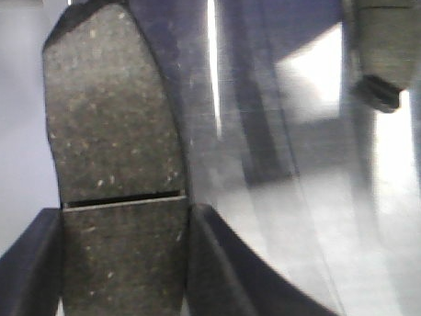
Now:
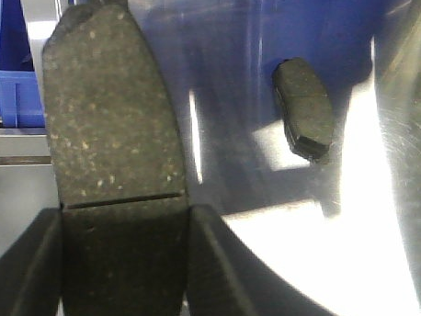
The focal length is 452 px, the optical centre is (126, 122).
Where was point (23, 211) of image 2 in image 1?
[19, 48]
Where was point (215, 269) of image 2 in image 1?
on the gripper
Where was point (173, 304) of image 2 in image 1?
moved
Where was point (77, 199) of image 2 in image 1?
moved
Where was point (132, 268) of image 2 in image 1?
moved
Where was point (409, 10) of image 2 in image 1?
out of view
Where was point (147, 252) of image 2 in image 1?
moved
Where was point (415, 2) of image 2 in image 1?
out of view
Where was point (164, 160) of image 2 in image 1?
moved
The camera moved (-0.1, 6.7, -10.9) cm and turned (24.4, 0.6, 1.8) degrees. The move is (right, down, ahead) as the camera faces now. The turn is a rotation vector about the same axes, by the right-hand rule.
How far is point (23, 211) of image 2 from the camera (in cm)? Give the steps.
Match in image 1: (19, 48)
Lens distortion: small
Corrected for the turn = (19, 48) rotated by (-24.4, -0.6, -1.8) degrees = (12, 248)
Disparity in y = 248 − 211 = 37 px
Pixels from centre = 248 − 122 = 126 px
Depth = (focal length × move down − pixels from centre × move ahead) / disparity = (452 × 6.7 − 126 × (-10.9)) / 37 = (3028.4 − (-1373.4)) / 37 = 4401.8 / 37 = 119.0 cm
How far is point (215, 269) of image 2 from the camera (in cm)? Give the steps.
Match in image 1: it moves with the camera, so can't triangulate
Depth by eye ≈ 9.6 cm
